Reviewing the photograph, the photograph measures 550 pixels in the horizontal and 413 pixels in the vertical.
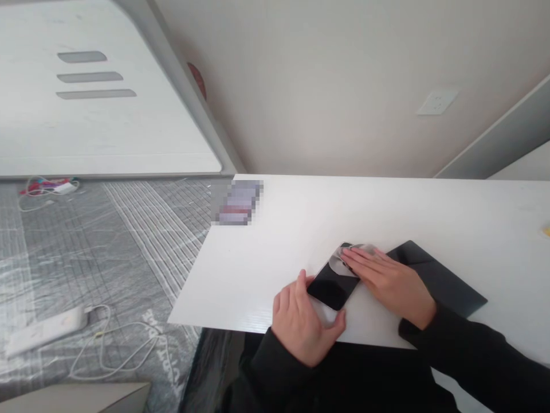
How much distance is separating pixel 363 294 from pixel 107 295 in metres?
0.695

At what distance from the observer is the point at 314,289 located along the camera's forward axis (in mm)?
634

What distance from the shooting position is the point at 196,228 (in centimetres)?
66.3

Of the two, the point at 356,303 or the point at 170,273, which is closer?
the point at 356,303

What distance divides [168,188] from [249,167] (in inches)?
14.04

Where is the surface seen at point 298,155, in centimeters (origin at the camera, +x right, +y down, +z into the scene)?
(10.9, -30.1, 80.8)

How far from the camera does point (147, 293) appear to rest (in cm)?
54.7

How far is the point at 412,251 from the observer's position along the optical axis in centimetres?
31.8

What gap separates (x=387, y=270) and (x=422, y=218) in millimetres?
216

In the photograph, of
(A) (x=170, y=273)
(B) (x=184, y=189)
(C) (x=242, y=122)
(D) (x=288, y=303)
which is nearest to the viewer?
(D) (x=288, y=303)

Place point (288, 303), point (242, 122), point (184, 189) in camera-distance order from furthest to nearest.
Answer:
point (184, 189), point (242, 122), point (288, 303)

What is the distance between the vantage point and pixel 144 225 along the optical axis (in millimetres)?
715

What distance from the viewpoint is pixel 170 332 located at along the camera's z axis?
0.469m

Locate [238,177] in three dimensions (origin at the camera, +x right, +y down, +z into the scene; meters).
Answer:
(-0.099, -0.109, 0.533)

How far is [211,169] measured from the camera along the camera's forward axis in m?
0.796

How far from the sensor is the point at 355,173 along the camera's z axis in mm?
875

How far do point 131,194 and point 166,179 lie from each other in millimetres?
155

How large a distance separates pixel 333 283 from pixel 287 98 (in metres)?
0.873

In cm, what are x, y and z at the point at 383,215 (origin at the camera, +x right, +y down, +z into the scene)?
(25.3, 2.7, 39.5)

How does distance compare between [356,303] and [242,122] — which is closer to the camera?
[356,303]

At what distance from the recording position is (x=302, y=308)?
0.851 feet

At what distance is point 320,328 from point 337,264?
0.122 meters

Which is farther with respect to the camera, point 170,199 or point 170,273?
point 170,199
